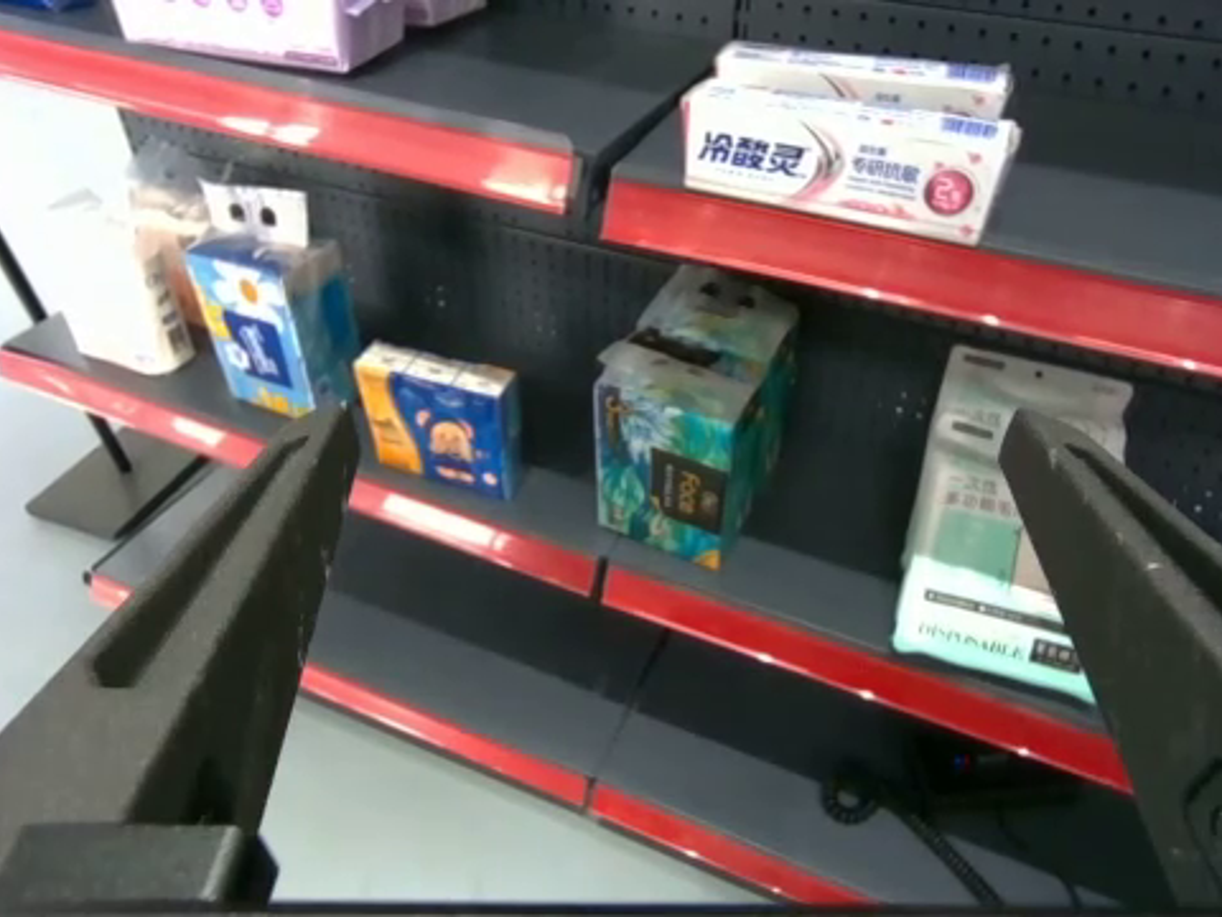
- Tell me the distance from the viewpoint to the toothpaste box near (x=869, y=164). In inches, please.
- Roughly 19.2 in.
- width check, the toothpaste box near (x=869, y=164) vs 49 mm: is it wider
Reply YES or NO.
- YES.
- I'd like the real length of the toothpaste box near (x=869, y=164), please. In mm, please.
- Roughly 184 mm.
